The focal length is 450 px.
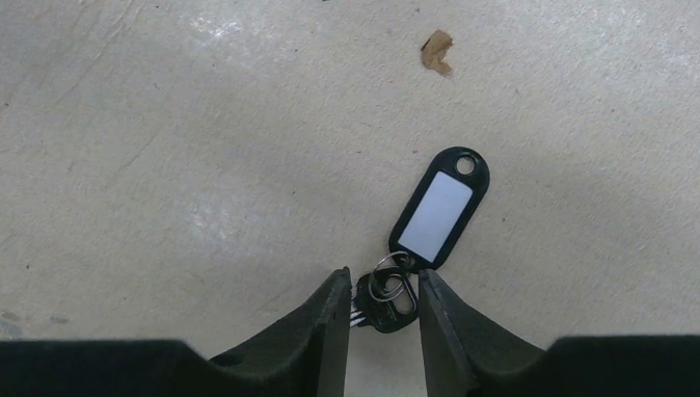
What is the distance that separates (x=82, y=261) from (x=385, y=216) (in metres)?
0.114

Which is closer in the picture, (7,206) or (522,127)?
(522,127)

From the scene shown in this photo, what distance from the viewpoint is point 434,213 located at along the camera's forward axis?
0.159m

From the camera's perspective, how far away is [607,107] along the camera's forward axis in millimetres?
149

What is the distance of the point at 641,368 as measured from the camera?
31 mm

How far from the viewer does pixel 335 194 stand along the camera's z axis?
0.163m

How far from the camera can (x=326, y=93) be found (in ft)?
0.521

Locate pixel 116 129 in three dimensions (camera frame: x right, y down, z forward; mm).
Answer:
(-83, -25, 169)

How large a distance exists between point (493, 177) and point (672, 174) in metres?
0.064

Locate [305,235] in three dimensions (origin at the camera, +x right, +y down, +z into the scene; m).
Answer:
(-0.016, 0.013, 0.166)

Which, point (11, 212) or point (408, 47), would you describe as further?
point (11, 212)

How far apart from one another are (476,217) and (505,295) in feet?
0.102

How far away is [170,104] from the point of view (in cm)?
16.5

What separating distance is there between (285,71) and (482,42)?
69 mm

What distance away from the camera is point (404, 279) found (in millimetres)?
164

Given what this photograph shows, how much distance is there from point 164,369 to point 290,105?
0.132 meters

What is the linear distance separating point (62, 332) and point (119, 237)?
0.045 metres

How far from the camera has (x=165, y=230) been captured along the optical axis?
0.563ft

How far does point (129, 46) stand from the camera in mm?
164

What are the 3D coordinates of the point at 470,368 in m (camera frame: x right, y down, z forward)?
(0.019, 0.026, 0.068)
